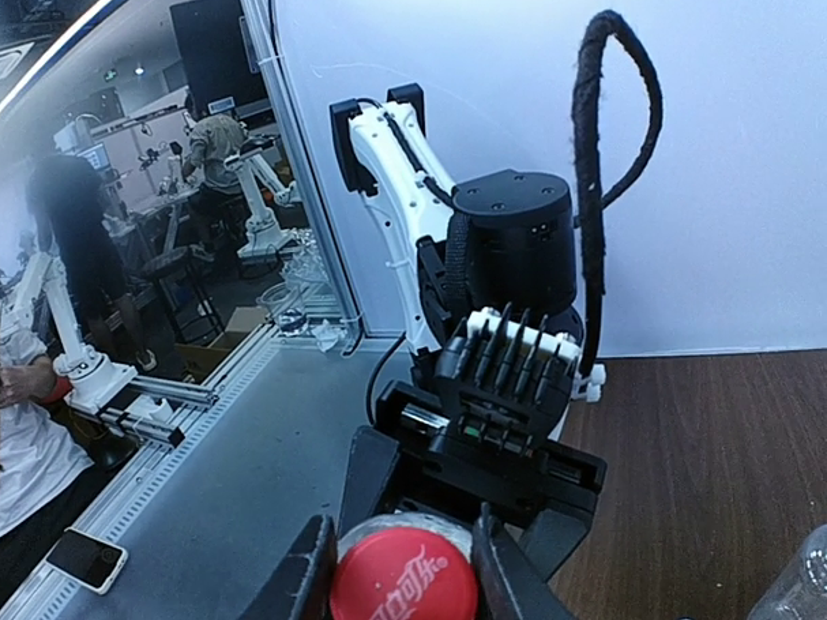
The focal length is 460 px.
Query: Depth estimate for the red cap at (405, 574), please. Use cm. Leave out the unit.
Result: 7.8
